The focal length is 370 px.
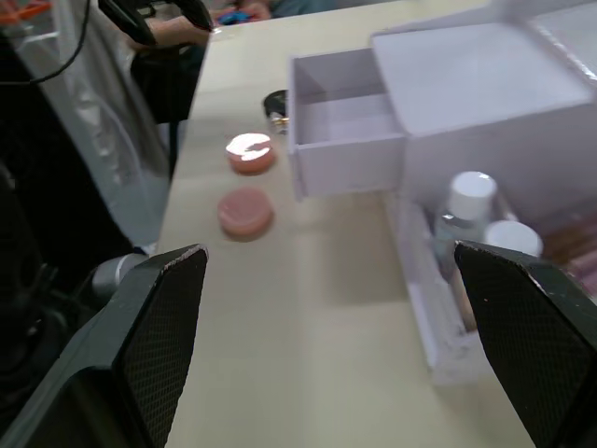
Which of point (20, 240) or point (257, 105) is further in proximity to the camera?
point (257, 105)

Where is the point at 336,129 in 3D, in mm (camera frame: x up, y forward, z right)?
(81, 326, 32)

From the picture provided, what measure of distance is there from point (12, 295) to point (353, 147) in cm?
30.8

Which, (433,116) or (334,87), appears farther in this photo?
(334,87)

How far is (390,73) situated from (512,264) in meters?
0.25

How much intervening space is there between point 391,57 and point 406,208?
0.432ft

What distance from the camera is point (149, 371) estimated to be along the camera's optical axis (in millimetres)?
64

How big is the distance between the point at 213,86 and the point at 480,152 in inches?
17.48

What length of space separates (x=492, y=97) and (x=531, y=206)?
0.09 metres

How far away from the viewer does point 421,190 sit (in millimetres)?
264

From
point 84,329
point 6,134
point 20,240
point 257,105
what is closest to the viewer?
point 84,329

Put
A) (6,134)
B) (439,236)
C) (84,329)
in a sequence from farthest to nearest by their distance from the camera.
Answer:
(6,134) > (439,236) > (84,329)

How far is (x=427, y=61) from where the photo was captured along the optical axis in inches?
11.58

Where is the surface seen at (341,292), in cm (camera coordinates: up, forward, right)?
(-5.9, 30.2, 3.4)

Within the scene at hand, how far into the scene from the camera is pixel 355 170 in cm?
26.4

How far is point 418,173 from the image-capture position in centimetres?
25.3

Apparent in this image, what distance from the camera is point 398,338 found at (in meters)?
0.27

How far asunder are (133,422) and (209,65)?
64.2 centimetres

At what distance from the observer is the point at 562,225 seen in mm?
283

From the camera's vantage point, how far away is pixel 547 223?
28.8cm

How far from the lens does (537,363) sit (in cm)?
6.9

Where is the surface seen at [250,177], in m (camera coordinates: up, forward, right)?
(0.048, 0.413, -0.056)

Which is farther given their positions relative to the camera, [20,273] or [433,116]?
[20,273]
